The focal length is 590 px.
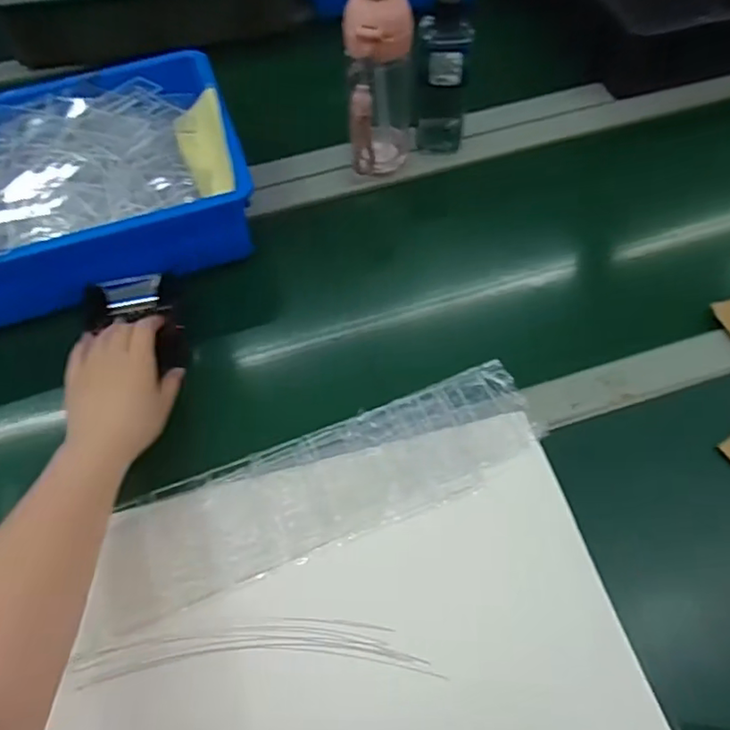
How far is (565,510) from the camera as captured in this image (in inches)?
18.36

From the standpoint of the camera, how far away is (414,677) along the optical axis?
1.372 feet

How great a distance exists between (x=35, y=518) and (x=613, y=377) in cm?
48.2

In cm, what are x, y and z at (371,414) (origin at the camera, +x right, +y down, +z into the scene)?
(0.6, 4.3, 51.5)

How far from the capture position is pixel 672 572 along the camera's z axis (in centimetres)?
46.8

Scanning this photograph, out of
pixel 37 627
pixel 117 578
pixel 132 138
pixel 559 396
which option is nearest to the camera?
pixel 37 627

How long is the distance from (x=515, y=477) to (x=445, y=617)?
0.121 m

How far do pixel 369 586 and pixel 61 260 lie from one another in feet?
1.277

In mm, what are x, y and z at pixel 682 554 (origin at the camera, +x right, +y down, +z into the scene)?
(250, 150, 470)

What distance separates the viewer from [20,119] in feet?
2.108

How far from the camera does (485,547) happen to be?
453 millimetres

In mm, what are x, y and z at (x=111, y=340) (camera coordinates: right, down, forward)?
(-222, -21, 516)

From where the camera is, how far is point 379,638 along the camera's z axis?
0.431 metres

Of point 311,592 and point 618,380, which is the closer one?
point 311,592

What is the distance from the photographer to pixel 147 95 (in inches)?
26.25

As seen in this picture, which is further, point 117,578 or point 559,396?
point 559,396

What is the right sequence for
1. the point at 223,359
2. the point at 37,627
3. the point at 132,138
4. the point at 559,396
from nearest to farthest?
the point at 37,627 → the point at 559,396 → the point at 132,138 → the point at 223,359

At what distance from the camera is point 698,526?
472 mm

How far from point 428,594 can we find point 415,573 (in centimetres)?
1.8

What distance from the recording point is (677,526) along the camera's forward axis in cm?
47.9

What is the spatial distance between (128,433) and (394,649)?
0.255 meters

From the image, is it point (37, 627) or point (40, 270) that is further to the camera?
point (40, 270)

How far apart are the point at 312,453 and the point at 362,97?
36.4cm
